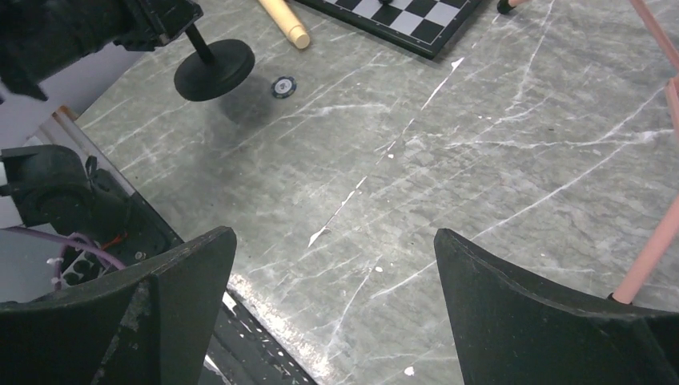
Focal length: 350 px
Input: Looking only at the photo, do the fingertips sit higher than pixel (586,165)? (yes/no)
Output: No
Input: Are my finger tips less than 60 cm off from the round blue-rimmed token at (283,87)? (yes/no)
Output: Yes
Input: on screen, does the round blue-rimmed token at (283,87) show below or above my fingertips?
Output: Above
